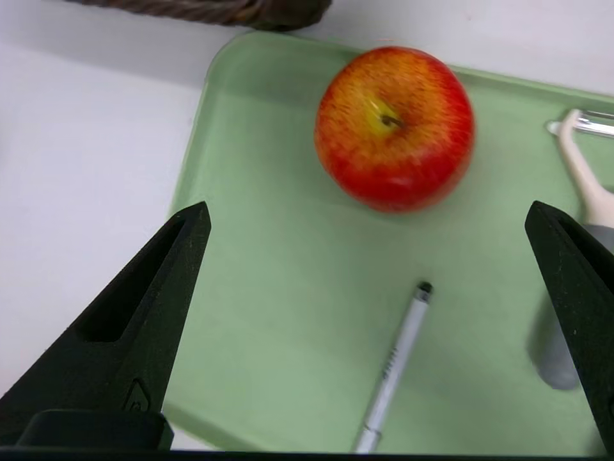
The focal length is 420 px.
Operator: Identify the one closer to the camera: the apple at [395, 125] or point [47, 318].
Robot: The apple at [395, 125]
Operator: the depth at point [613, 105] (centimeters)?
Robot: 21.4 centimeters
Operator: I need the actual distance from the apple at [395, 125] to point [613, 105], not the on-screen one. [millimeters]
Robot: 128 millimeters
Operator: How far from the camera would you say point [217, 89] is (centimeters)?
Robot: 30.3 centimeters
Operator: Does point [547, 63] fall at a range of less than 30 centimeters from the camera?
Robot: Yes
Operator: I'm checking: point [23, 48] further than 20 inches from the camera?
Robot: No
